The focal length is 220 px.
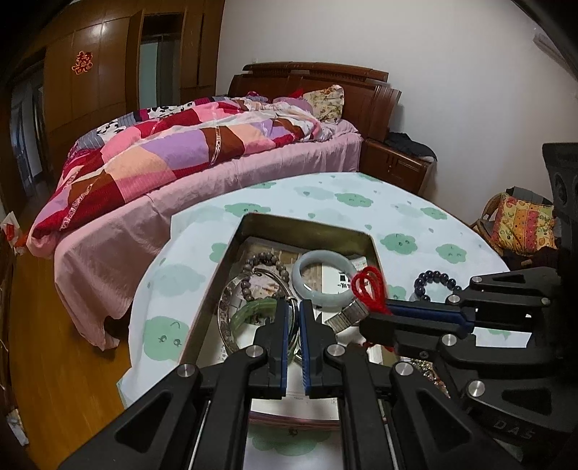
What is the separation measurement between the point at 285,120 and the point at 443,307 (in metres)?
1.350

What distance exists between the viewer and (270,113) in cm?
123.0

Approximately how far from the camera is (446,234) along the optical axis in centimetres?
33.8

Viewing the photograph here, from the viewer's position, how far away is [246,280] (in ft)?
0.716

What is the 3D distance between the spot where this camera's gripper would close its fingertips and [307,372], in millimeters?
60

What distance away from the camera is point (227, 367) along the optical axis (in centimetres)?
6.7

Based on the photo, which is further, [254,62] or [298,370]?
[254,62]

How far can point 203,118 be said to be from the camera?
0.941 metres

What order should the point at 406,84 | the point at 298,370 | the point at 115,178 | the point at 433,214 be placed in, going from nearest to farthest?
the point at 298,370
the point at 433,214
the point at 115,178
the point at 406,84

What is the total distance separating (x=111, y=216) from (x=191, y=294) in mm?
565

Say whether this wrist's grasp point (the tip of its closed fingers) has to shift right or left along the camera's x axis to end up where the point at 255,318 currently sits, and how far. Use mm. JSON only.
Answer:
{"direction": "left", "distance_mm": 32}

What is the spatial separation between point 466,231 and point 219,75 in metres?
3.637

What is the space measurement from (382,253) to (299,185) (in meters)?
0.194

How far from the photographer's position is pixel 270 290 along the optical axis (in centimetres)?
21.6

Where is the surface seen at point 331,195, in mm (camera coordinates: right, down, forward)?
(69, -95, 379)

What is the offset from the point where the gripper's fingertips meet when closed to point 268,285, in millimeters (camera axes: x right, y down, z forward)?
(-23, 2, 91)

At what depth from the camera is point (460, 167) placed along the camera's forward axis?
1.335m

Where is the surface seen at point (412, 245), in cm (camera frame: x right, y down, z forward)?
(18.6, -0.6, 30.6)

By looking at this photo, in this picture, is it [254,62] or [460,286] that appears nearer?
[460,286]

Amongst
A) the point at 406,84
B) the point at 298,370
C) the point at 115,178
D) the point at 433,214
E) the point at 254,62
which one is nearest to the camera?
the point at 298,370

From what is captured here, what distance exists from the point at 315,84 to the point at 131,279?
1.980 metres

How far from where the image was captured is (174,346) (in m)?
0.155

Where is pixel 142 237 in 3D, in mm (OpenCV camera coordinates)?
(-479, -38, 599)

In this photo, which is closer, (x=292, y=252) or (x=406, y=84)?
(x=292, y=252)

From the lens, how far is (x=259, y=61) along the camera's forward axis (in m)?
1.977

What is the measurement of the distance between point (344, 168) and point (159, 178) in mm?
1182

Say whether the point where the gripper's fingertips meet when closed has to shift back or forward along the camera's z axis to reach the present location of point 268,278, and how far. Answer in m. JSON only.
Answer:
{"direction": "forward", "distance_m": 0.099}
